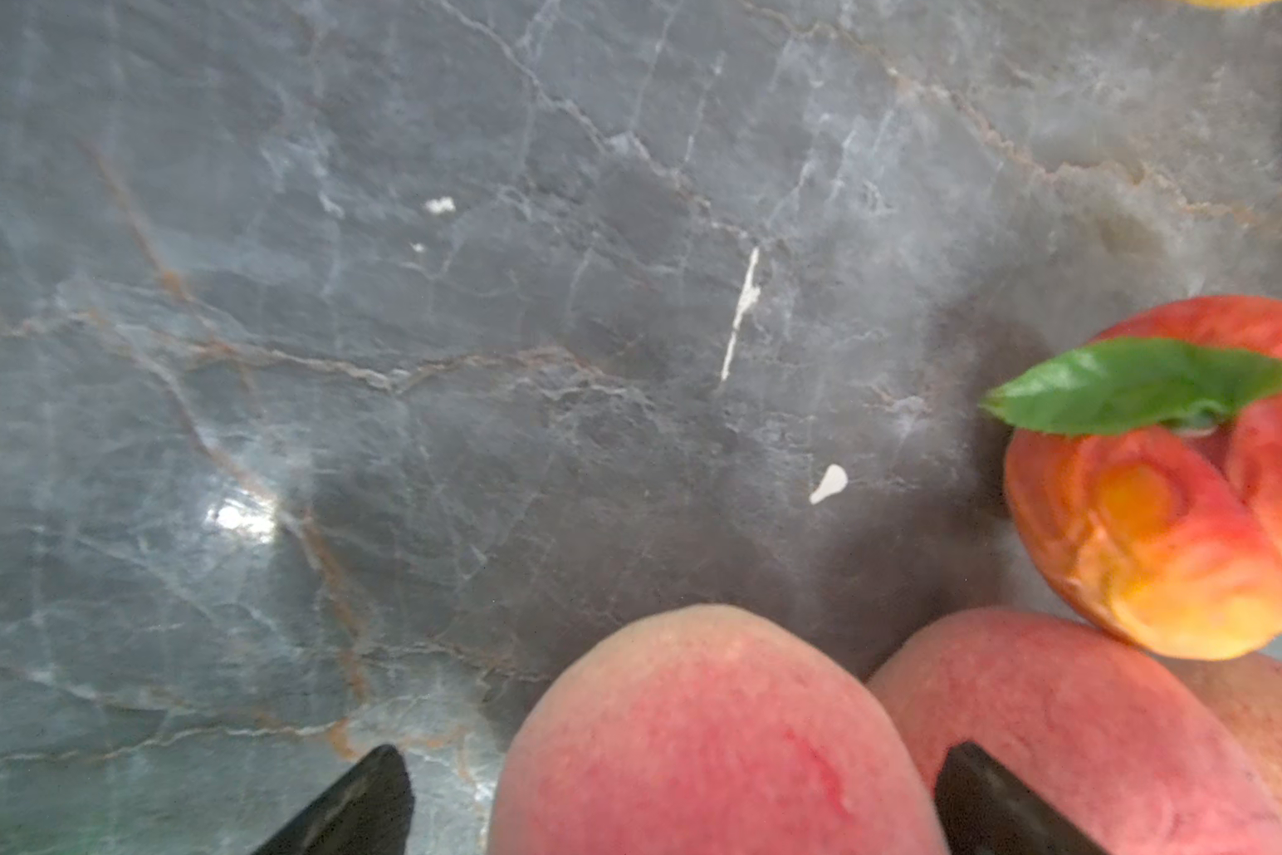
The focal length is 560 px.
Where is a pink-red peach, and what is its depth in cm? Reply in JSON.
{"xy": [711, 801], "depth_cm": 7.2}
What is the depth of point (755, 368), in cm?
12.1
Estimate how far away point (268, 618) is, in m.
0.10
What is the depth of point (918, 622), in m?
0.15
